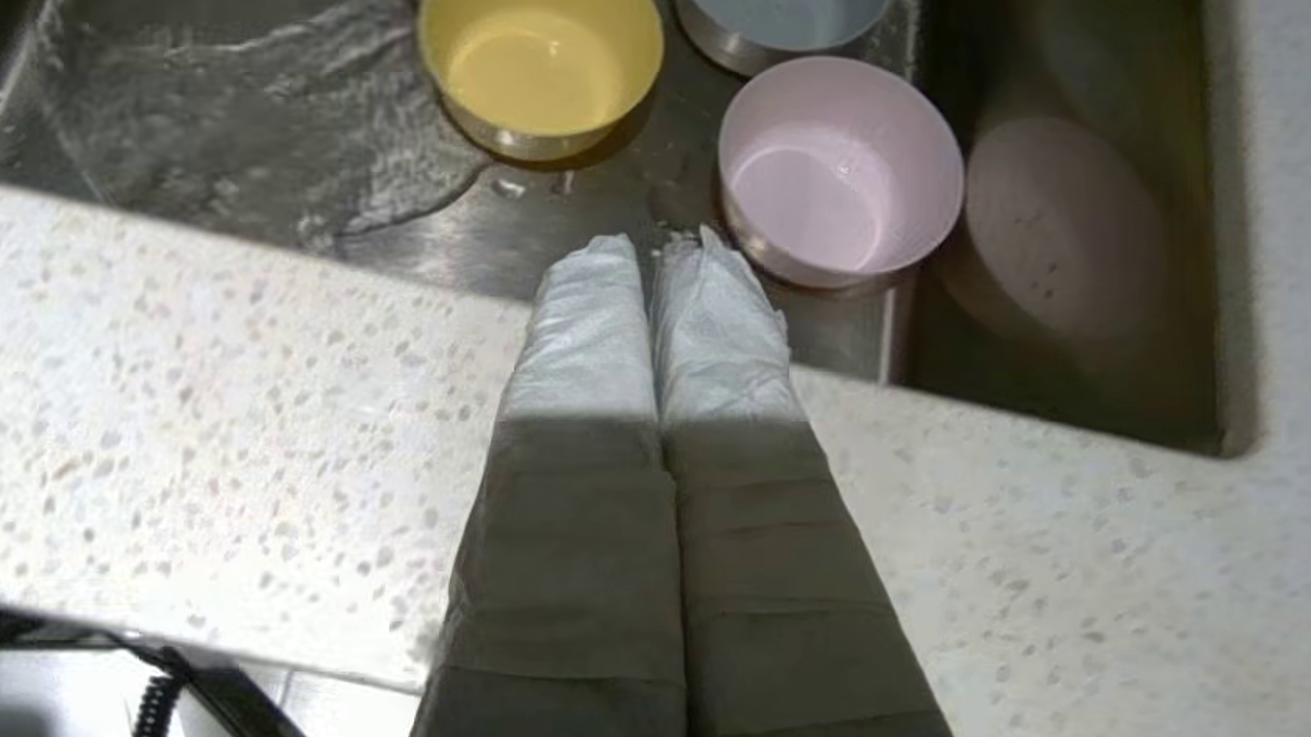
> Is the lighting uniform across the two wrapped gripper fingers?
No, the tips of the fingers are brightly lit, while the portions nearer the camera are in shadow.
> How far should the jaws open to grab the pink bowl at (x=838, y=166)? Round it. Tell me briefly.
Approximately 11 cm.
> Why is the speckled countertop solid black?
The speckled countertop is not black; it is a pale, off-white colour with darker flecks.
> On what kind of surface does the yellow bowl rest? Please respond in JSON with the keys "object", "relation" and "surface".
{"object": "yellow bowl", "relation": "on", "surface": "wet metal surface"}
